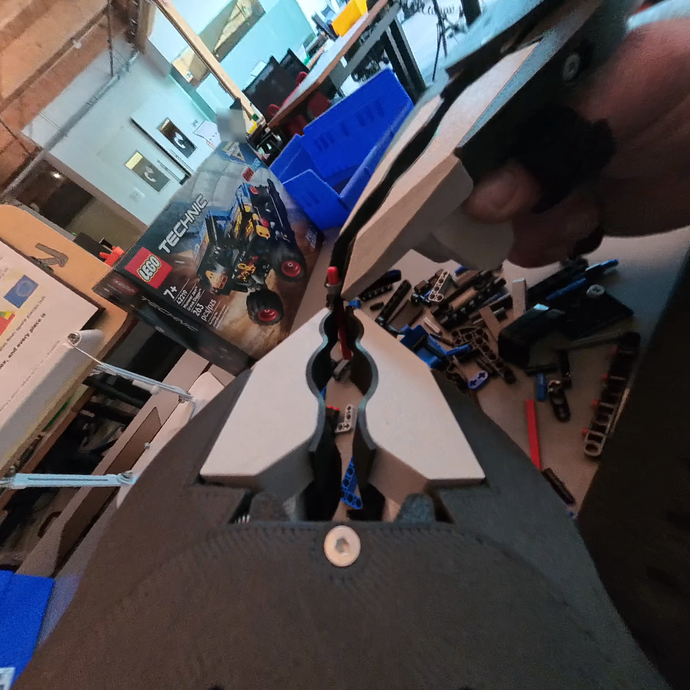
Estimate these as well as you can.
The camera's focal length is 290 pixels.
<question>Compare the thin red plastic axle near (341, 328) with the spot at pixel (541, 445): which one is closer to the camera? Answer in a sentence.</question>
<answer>The thin red plastic axle near (341, 328) is nearer.</answer>
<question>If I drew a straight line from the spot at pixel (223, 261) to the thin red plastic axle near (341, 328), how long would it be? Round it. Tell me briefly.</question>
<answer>Looks like 26 centimeters.</answer>
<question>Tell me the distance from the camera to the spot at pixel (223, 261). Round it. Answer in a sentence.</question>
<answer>Its depth is about 33 centimeters.</answer>
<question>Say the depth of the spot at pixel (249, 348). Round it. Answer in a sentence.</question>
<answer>Its depth is about 34 centimeters.</answer>
